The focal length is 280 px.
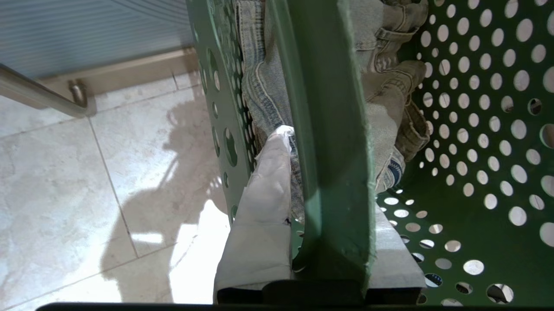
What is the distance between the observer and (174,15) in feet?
1.458

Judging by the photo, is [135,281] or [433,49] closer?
[433,49]

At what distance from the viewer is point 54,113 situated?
0.626 meters

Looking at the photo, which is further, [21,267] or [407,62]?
[21,267]

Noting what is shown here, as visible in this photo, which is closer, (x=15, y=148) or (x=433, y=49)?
(x=433, y=49)

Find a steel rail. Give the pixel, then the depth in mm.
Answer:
[38,93], 393 mm

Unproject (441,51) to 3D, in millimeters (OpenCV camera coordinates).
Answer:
(148, -97, 250)

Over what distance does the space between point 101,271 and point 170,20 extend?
547 mm

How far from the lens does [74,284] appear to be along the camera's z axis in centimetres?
60.5

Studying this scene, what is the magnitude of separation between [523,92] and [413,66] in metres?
0.111

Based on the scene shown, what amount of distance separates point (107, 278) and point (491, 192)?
2.350ft

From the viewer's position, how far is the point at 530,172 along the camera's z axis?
18.5 cm

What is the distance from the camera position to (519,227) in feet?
0.636

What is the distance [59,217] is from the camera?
1.996 ft

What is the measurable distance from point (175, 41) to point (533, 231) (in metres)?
0.559

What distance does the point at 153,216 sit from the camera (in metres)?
0.653

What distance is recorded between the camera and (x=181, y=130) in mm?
686

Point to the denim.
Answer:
(259, 86)

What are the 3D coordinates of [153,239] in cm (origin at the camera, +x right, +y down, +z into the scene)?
(-28.5, 18.8, 64.8)
